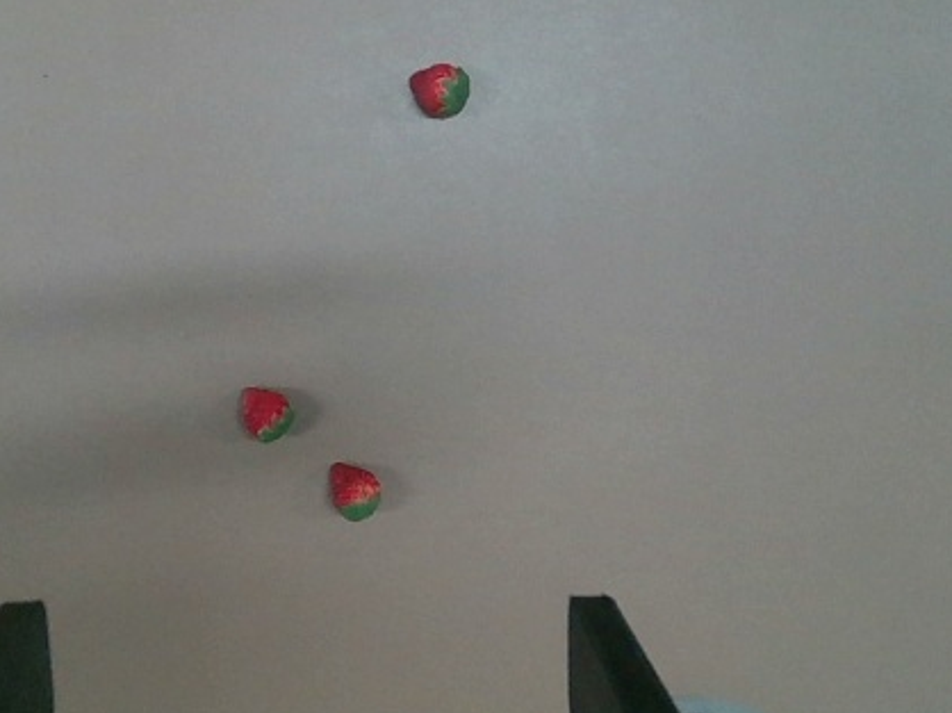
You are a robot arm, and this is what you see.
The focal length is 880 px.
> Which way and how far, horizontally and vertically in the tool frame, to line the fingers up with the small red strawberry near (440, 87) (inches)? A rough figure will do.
Right: 2 inches / up: 5 inches.
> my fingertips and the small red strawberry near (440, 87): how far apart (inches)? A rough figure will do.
Roughly 16 inches.
